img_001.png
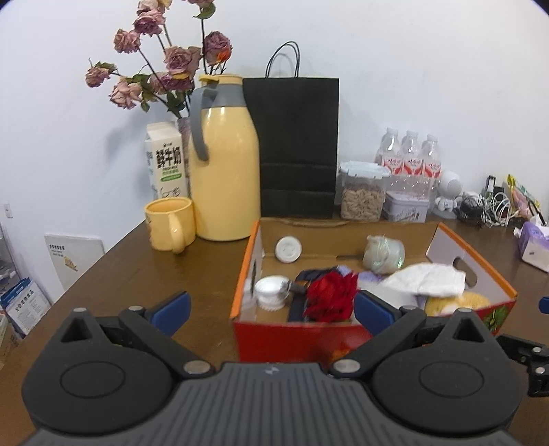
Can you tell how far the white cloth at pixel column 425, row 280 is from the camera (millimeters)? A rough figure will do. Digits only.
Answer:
252
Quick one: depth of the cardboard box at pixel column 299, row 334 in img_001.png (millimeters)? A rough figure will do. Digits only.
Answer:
196
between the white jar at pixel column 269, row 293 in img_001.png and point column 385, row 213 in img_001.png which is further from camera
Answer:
point column 385, row 213 in img_001.png
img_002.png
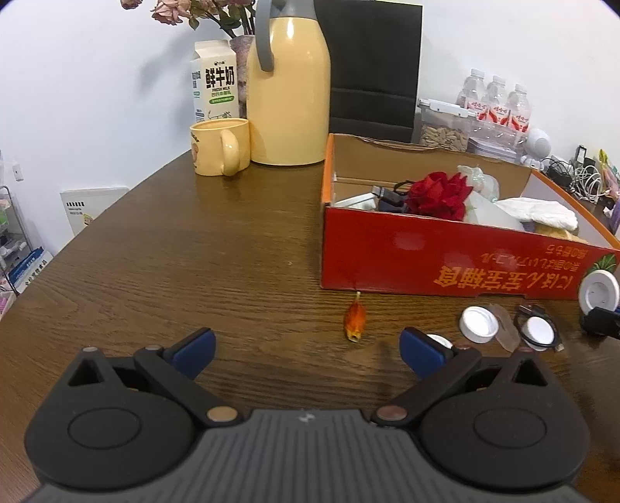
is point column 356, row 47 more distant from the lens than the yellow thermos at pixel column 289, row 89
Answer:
yes
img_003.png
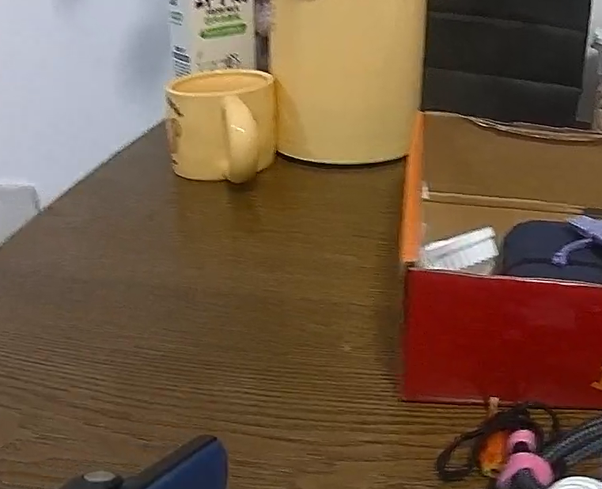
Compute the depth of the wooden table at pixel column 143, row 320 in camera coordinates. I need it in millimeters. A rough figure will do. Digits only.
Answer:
325
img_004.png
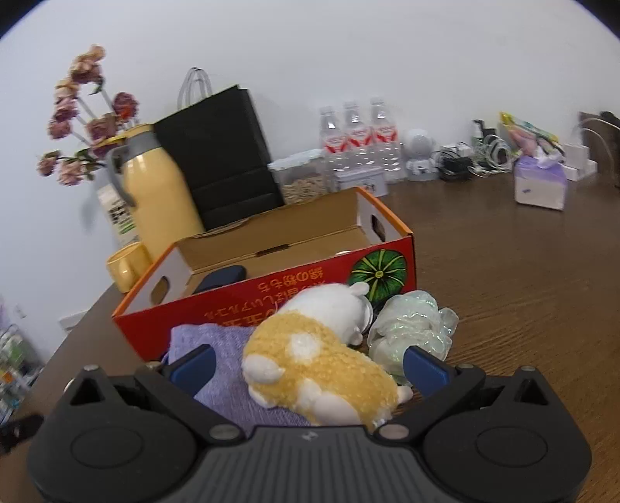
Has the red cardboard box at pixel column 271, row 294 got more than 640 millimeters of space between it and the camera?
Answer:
no
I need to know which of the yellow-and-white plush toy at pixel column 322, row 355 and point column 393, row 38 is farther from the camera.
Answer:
point column 393, row 38
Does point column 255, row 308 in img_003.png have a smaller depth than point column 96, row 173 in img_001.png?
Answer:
yes
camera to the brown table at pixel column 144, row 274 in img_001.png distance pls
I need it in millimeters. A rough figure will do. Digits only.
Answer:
375
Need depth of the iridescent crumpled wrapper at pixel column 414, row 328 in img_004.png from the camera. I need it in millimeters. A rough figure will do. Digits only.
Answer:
178
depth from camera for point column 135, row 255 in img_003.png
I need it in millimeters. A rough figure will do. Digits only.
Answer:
389
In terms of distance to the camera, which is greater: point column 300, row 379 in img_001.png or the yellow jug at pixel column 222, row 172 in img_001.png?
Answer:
yellow jug at pixel column 222, row 172 in img_001.png
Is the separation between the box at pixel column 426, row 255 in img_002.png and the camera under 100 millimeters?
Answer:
no
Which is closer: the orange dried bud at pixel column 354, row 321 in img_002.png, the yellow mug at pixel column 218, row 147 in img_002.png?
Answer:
orange dried bud
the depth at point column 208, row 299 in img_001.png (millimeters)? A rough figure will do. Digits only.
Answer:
327
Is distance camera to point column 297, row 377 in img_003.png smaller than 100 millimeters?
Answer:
no
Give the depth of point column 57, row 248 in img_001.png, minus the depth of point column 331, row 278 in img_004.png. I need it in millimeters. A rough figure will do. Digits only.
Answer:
603
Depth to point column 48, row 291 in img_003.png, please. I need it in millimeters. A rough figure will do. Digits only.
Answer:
358
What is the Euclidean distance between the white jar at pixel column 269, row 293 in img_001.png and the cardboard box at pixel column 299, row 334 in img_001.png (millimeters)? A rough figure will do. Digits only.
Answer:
106
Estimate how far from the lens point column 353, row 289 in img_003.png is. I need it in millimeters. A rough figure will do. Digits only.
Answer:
341
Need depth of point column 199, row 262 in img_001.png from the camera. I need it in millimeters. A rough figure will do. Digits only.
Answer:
412
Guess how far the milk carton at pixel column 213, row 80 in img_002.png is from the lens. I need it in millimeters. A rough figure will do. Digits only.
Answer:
435
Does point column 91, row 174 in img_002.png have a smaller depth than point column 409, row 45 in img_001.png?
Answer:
no
